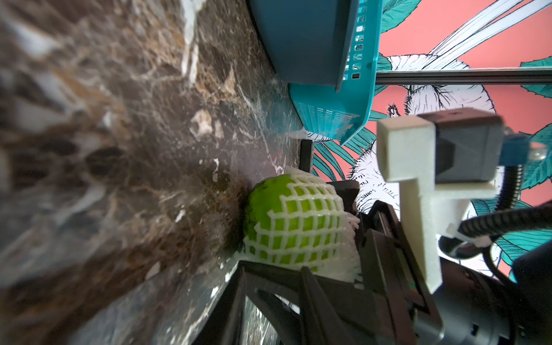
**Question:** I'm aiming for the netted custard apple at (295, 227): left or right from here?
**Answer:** Right

